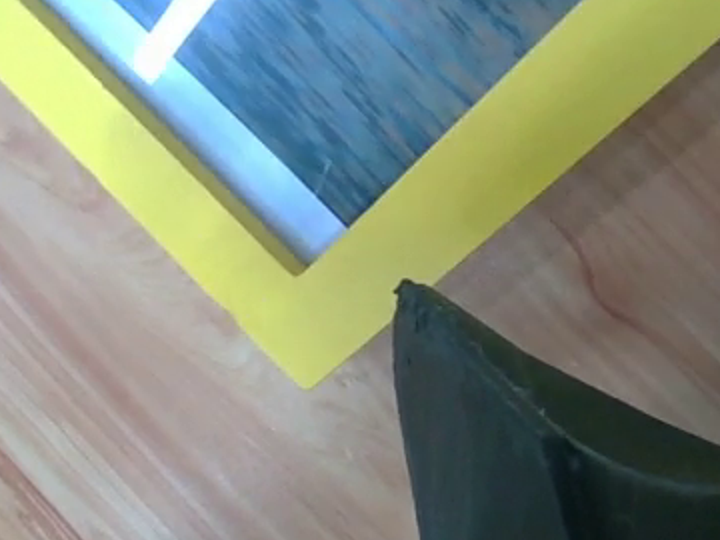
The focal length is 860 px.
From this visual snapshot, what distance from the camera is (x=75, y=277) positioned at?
23.3 cm

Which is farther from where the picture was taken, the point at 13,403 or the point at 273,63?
the point at 13,403

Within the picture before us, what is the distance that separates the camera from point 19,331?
0.814 ft

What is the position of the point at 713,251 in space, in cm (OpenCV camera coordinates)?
(6.7, -0.4, 18.0)

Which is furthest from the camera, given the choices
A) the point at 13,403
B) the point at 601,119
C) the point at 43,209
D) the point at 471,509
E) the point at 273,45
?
the point at 13,403

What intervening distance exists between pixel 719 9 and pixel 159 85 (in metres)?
0.11

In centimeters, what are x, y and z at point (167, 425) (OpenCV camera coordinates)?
(-5.5, 4.4, 24.3)

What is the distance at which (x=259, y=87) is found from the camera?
184 mm

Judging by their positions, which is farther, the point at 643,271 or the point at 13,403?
the point at 13,403

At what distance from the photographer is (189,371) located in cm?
23.3

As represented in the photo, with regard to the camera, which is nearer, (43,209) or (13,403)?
(43,209)

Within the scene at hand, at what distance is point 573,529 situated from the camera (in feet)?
0.26

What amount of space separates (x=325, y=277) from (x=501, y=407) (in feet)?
0.32

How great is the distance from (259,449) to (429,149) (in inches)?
4.11

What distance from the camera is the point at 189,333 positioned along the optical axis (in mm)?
228

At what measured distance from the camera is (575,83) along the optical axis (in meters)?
0.16

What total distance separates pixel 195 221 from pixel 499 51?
2.96 inches

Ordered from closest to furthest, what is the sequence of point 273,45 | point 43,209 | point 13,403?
point 273,45, point 43,209, point 13,403

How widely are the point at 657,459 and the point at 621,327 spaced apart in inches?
4.58

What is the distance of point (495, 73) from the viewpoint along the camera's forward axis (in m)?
0.17

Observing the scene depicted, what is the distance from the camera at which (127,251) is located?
0.736 ft

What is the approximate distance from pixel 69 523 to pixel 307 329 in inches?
5.24

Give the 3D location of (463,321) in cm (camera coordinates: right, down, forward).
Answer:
(1.4, 0.7, 12.5)
